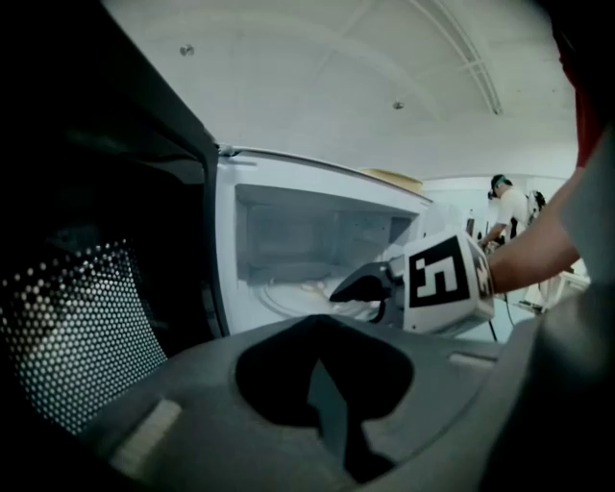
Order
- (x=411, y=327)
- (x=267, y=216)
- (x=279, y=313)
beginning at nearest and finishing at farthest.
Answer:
(x=411, y=327) → (x=279, y=313) → (x=267, y=216)

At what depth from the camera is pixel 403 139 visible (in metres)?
2.948

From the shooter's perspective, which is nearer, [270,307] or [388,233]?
[270,307]

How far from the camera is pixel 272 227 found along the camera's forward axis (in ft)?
1.288

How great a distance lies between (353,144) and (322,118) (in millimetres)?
1384

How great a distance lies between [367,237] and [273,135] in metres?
4.533

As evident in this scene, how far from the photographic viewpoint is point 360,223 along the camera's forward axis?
0.372 m

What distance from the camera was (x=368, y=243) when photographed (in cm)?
35.1

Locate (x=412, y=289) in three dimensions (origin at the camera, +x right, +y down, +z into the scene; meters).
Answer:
(0.086, 0.039, 0.108)

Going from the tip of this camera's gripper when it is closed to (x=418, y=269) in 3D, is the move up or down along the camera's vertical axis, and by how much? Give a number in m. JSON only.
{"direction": "up", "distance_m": 0.031}

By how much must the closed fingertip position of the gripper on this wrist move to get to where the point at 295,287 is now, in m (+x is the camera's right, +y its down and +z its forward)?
(-0.045, 0.038, 0.187)

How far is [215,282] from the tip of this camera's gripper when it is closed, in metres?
0.087

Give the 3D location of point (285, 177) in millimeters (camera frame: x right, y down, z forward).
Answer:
(-25, -63, 126)

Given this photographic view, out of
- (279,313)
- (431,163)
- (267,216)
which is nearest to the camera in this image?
(279,313)

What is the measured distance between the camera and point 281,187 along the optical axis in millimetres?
128

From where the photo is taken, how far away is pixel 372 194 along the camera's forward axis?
0.556 ft

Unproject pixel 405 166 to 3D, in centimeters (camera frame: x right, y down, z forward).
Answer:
(244.1, -205.7, 316.2)

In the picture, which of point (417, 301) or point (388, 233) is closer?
point (417, 301)

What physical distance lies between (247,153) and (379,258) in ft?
1.062

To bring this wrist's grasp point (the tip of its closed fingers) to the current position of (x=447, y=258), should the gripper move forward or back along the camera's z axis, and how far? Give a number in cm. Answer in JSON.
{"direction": "back", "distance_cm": 2.4}

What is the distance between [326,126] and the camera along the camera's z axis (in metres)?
3.158

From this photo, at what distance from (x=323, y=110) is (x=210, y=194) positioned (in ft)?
13.036

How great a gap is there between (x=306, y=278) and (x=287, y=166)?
0.273 metres

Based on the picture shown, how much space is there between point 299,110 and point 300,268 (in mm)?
3875

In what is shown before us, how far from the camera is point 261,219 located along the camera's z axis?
1.225 feet

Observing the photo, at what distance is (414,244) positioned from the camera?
0.407 feet

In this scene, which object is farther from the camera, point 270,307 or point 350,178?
point 270,307
